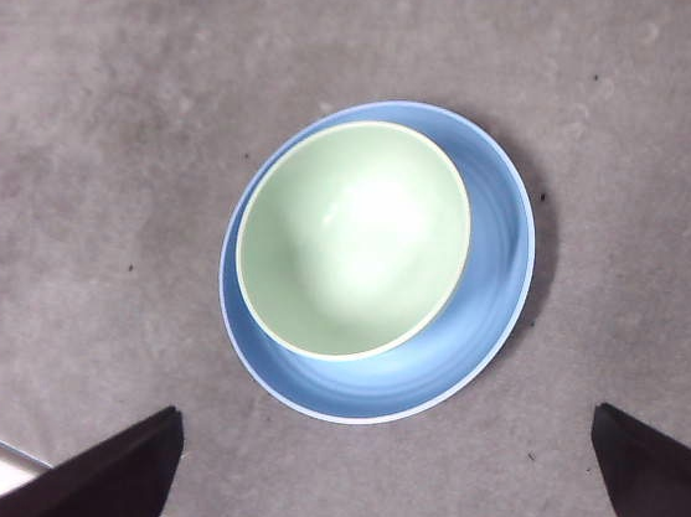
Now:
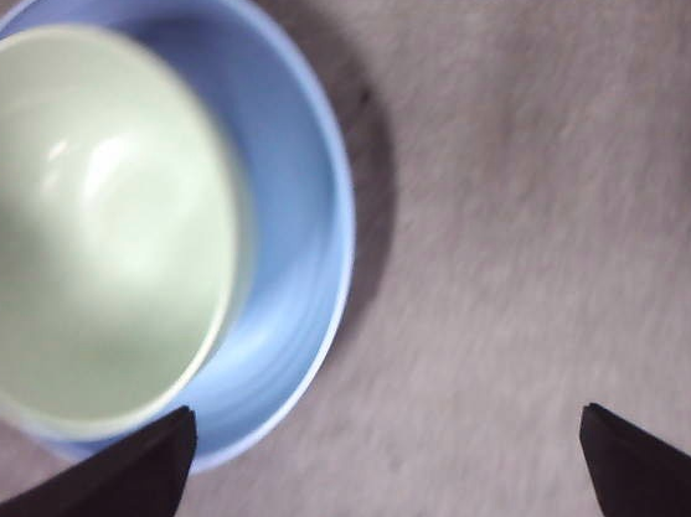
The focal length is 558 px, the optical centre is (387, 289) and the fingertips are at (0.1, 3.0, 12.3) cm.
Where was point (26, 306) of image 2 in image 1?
[284, 291]
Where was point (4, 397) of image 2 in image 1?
[261, 321]
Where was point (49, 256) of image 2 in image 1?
[305, 266]
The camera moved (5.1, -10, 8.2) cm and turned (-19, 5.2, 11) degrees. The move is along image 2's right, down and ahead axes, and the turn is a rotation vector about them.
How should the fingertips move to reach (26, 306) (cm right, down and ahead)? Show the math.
Same point in image 1: (284, 291)
Lens distortion: small
Corrected for the turn = (284, 291) rotated by (19, -5.2, -11) degrees = (208, 125)
Parallax in x = 208 - 26 = 182 px
Pixels from centre = 208 - 387 = -179 px
Depth = (focal length * move right - pixels from centre * move ahead) / parallax = (558 * 5.1 - (-179) * 8.2) / 182 = (2845.8 - (-1467.8)) / 182 = 4313.6 / 182 = 23.7 cm
Right of the camera = (x - centre x) * depth / focal length = (26 - 387) * 23.7 / 558 = -15.3 cm
Down from the camera = (y - centre y) * depth / focal length = (306 - 289) * 23.7 / 558 = 0.7 cm
From the fingertips = (right, down, depth) - fingertips = (-15.3, 0.7, 23.7) - (0.1, 3.0, 12.3) = (-15.4, -2.3, 11.4) cm
Between the fingers? no
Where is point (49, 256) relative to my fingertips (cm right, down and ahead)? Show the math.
Same point in image 1: (305, 266)
Lens distortion: small
Corrected for the turn = (305, 266) rotated by (19, -5.2, -11) degrees = (223, 93)
Parallax in x = 223 - 49 = 174 px
Pixels from centre = 223 - 387 = -164 px
Depth = (focal length * move right - pixels from centre * move ahead) / parallax = (558 * 5.1 - (-164) * 8.2) / 174 = (2845.8 - (-1344.8)) / 174 = 4190.6 / 174 = 24.1 cm
Right of the camera = (x - centre x) * depth / focal length = (49 - 387) * 24.1 / 558 = -14.6 cm
Down from the camera = (y - centre y) * depth / focal length = (256 - 289) * 24.1 / 558 = -1.4 cm
From the fingertips = (right, down, depth) - fingertips = (-14.6, -1.4, 24.1) - (0.1, 3.0, 12.3) = (-14.7, -4.4, 11.8) cm
Between the fingers? no
